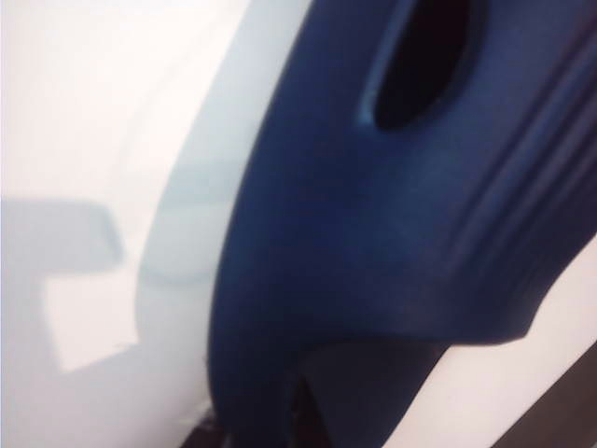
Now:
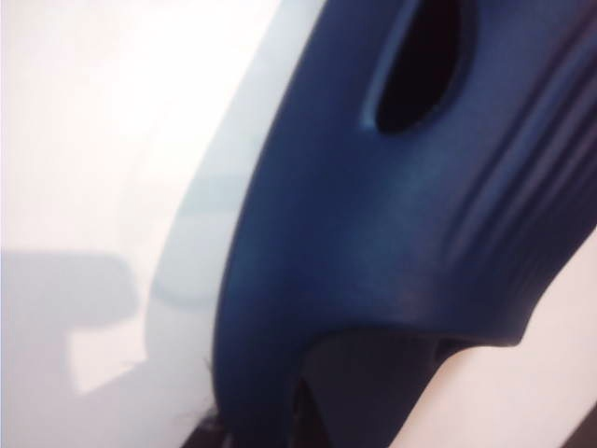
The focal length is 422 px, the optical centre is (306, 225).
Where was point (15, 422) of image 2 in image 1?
out of view
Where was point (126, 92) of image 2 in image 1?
out of view
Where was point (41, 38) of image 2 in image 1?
out of view
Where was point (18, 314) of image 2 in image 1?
out of view
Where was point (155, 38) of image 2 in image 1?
out of view
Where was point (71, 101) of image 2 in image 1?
out of view
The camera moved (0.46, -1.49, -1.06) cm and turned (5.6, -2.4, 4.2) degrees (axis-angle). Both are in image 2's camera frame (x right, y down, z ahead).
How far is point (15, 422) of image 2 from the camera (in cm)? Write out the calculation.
Match in image 1: out of view, so can't triangulate
Depth ≈ 15.6 cm
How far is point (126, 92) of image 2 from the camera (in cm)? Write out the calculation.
Match in image 1: out of view, so can't triangulate
Depth ≈ 16.7 cm
